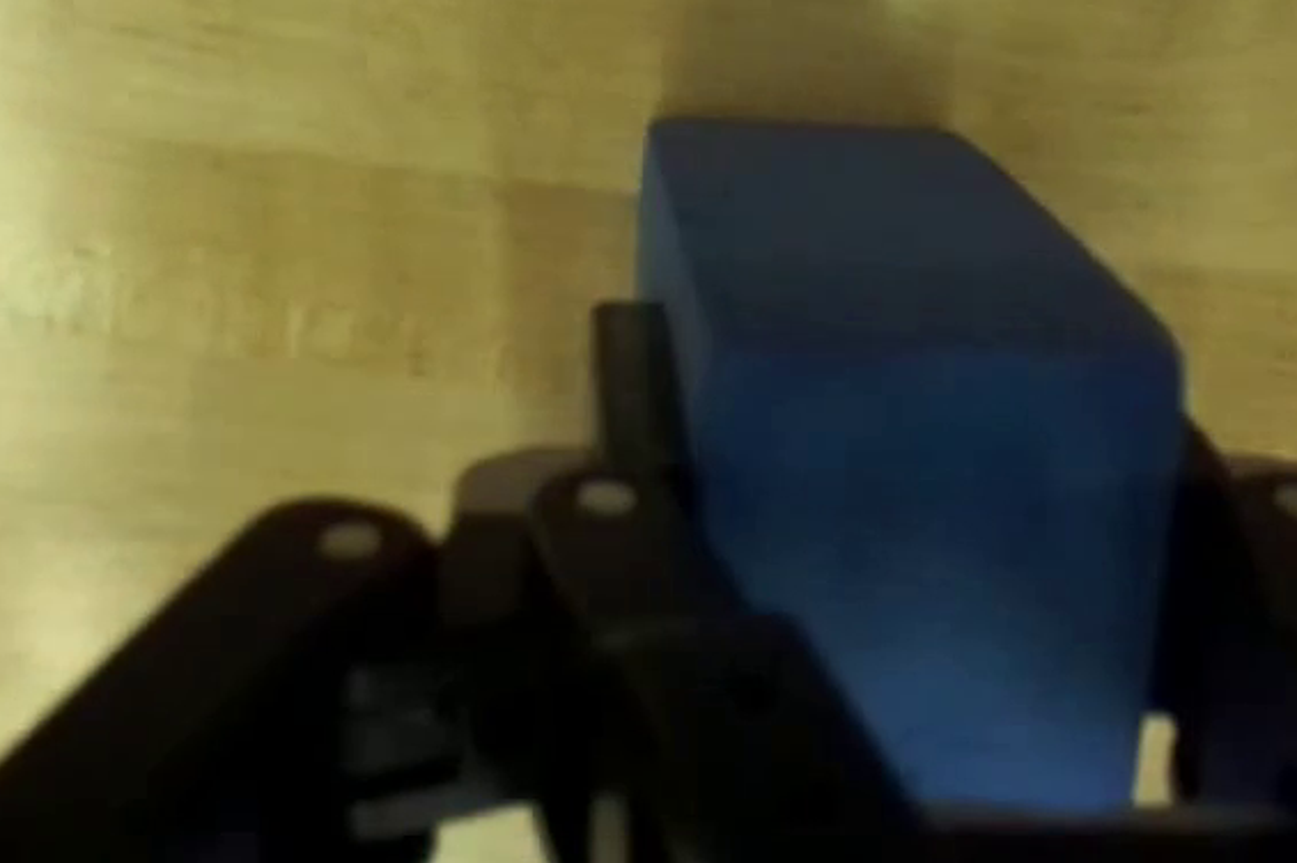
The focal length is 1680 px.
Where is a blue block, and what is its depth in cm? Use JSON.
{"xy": [933, 370], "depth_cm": 13.1}
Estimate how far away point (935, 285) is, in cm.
14.6
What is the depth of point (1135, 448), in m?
0.13
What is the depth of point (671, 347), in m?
0.15
